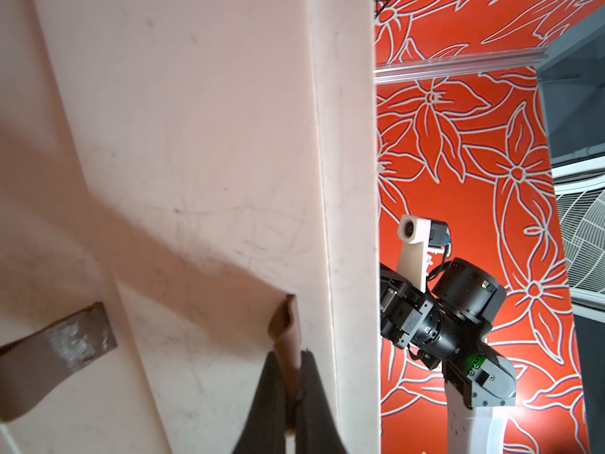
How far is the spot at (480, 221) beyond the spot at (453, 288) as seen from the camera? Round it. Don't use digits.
Thirty-five centimetres.
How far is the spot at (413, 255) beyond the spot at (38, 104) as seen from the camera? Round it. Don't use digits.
Twenty-six centimetres.
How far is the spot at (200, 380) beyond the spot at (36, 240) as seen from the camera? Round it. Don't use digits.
Two centimetres.
